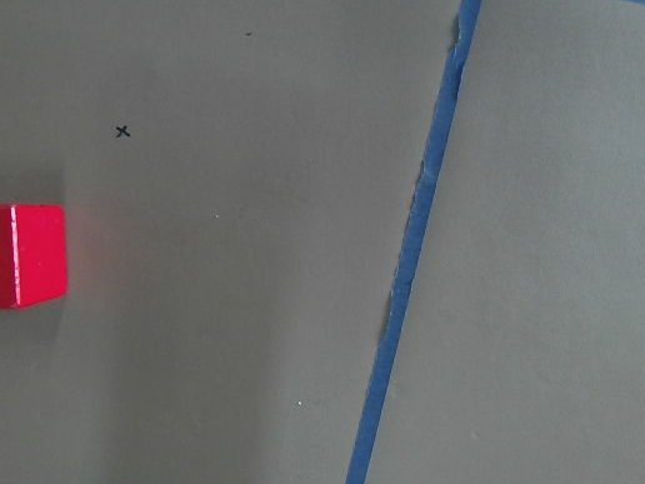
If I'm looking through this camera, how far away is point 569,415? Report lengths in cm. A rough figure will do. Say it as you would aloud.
Thirty-two centimetres.
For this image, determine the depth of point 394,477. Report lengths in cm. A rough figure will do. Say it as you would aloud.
Thirty-two centimetres.
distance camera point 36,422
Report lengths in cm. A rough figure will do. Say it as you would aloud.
Thirty-two centimetres.
